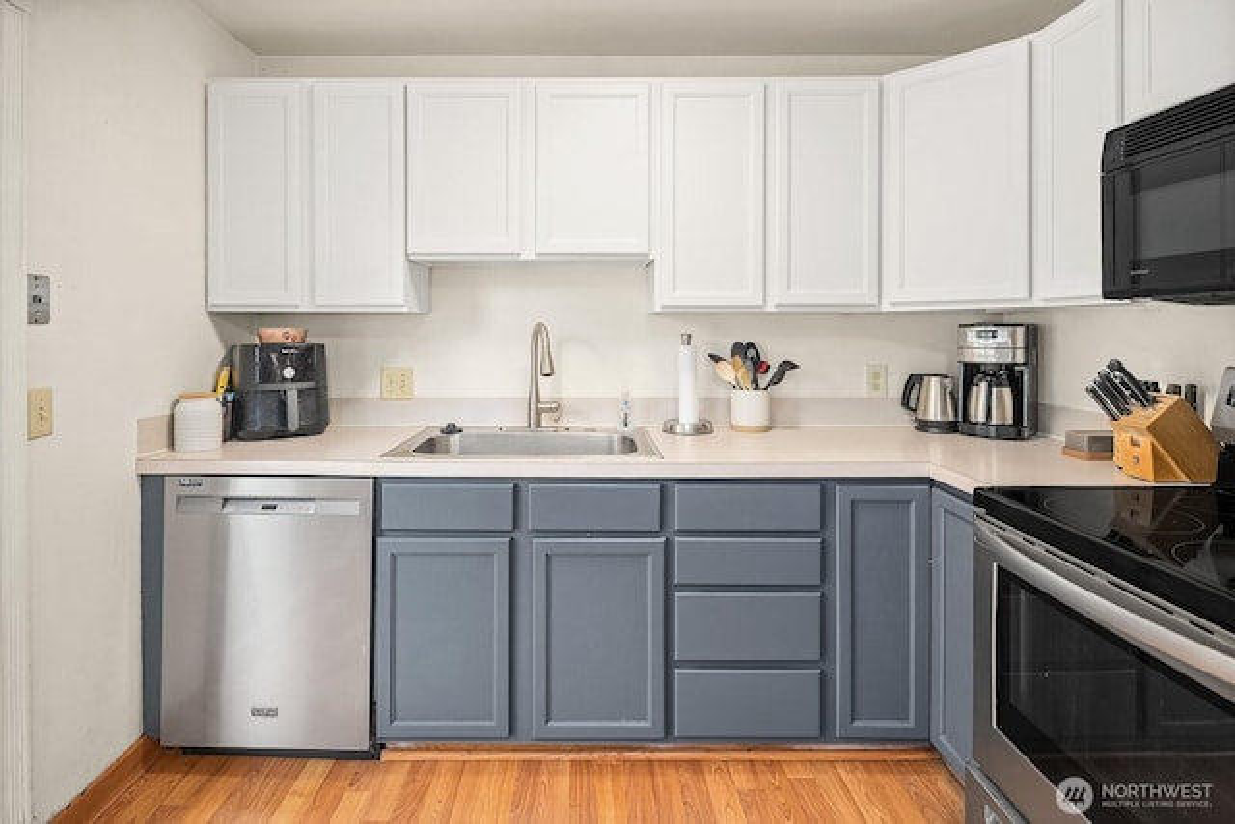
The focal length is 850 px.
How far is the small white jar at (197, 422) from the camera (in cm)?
248.6
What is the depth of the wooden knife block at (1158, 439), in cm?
197.1
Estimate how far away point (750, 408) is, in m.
2.934
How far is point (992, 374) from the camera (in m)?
2.695
